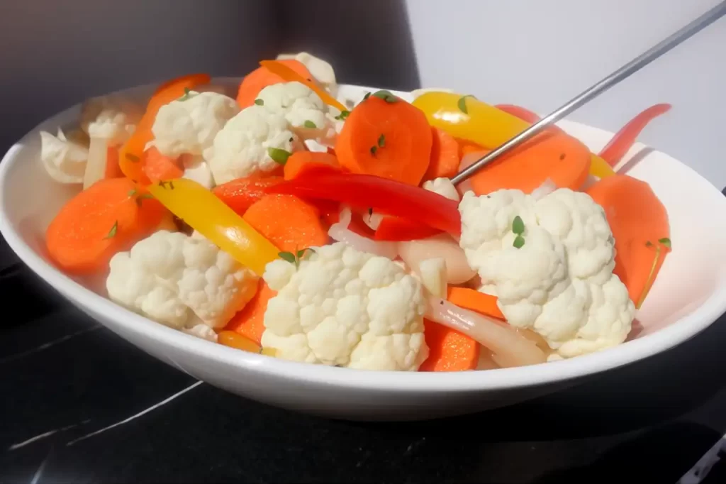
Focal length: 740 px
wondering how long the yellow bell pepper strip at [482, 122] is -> Looks like 7.1 centimeters.
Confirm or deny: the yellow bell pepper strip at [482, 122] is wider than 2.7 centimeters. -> no
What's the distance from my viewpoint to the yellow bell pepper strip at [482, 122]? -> Approximately 24.4 centimeters.
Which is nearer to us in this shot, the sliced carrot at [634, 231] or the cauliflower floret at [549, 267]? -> The cauliflower floret sits closer.
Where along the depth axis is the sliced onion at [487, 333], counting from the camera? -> The depth is 19.1 centimeters.
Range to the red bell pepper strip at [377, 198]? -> Roughly 20.4 centimeters from the viewpoint.
